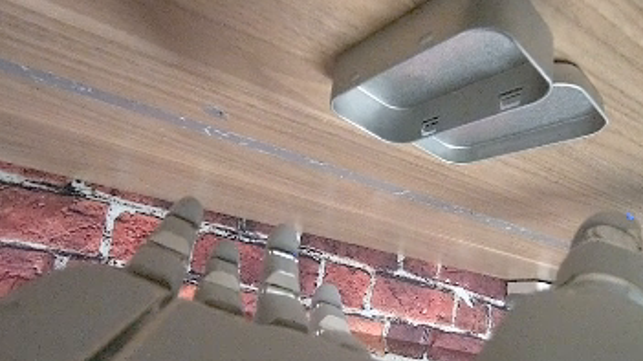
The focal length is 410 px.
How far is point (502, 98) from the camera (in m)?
0.196
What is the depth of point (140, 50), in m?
0.215
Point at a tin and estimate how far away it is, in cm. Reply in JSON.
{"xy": [471, 74], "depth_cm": 20.1}
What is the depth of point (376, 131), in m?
0.229
